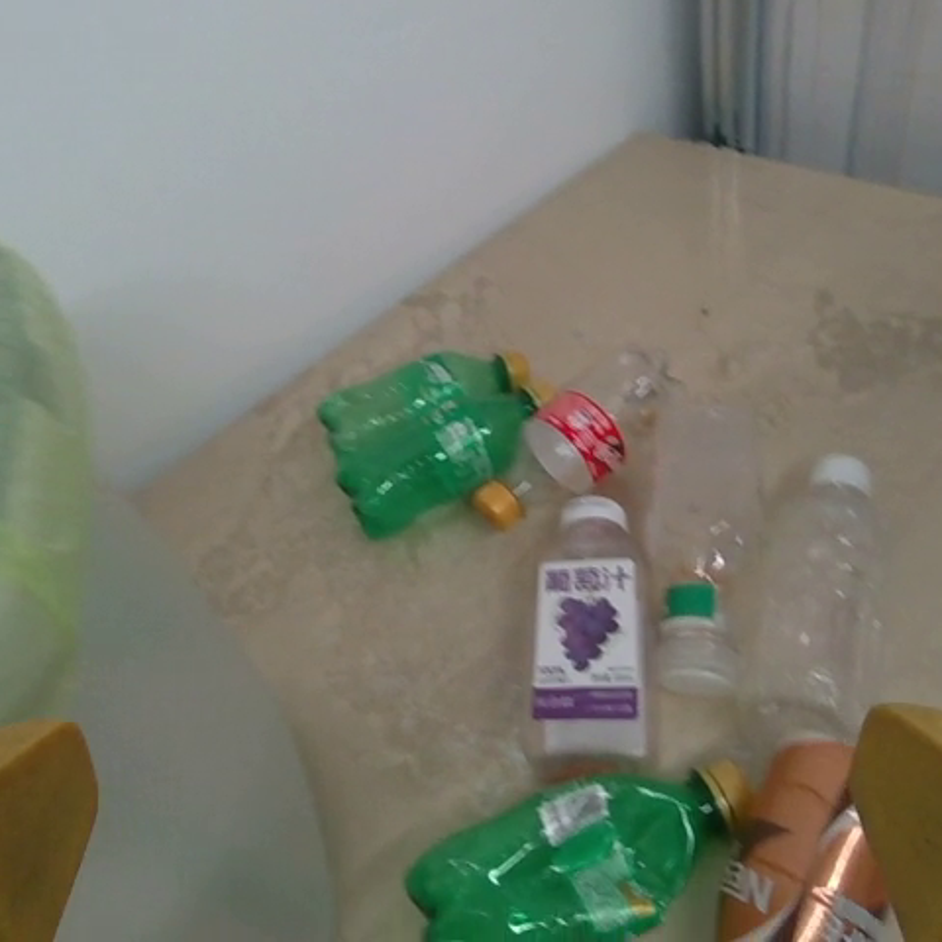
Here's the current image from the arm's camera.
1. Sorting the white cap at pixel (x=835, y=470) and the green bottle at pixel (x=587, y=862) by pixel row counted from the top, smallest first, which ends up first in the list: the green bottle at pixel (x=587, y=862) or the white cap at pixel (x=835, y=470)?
the white cap
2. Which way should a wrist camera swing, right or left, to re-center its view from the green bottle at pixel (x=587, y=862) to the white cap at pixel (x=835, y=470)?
right
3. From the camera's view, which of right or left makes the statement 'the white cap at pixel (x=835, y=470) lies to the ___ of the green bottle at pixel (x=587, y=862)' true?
right
